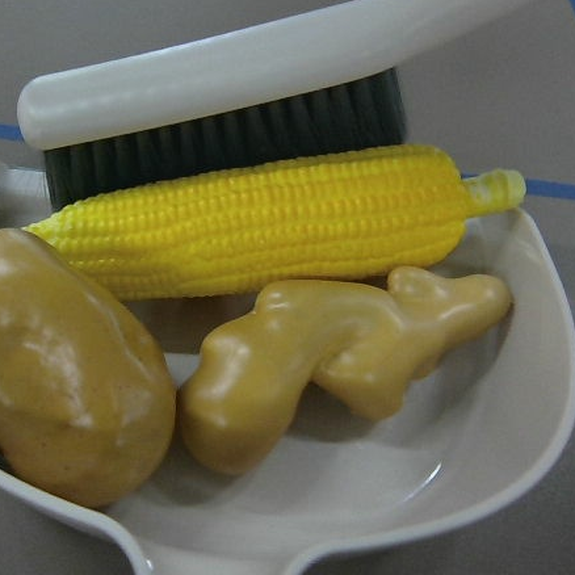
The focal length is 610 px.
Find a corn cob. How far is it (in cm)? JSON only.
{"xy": [359, 214], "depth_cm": 22.1}
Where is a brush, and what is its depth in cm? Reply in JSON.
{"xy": [303, 83], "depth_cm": 20.8}
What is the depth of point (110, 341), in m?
0.176
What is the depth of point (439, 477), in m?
0.211
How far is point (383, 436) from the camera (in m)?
0.222
